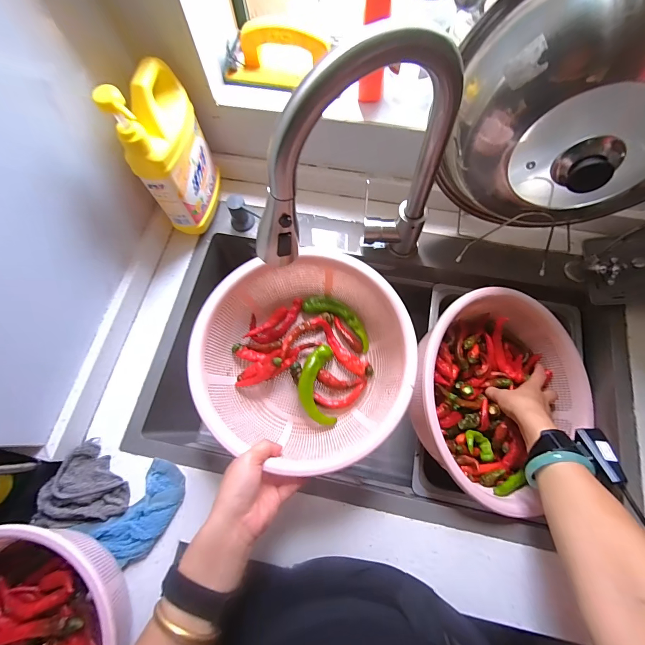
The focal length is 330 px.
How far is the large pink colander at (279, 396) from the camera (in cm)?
45.4
